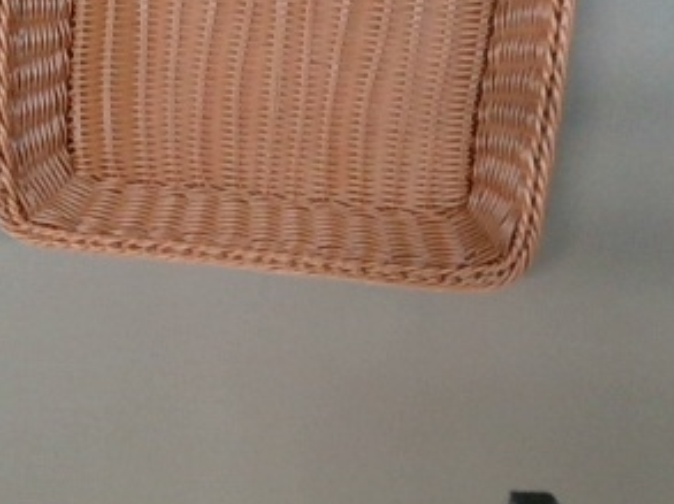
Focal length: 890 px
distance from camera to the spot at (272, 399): 0.649 m
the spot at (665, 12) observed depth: 0.583 m
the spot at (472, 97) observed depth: 0.590 m
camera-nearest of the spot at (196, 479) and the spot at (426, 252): the spot at (426, 252)
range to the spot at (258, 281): 0.625 m
